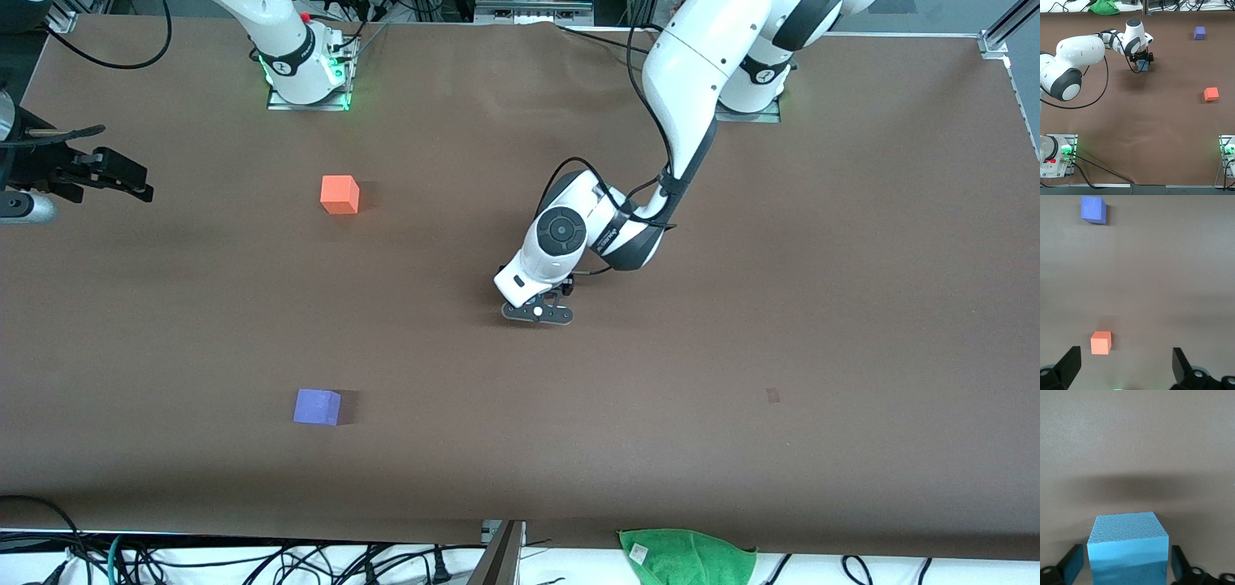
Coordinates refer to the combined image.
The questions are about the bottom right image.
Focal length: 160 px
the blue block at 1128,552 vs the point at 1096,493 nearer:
The blue block at 1128,552.
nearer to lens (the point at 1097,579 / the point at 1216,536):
The point at 1097,579.
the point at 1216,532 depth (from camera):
188 millimeters.
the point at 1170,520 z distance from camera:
178 millimeters.
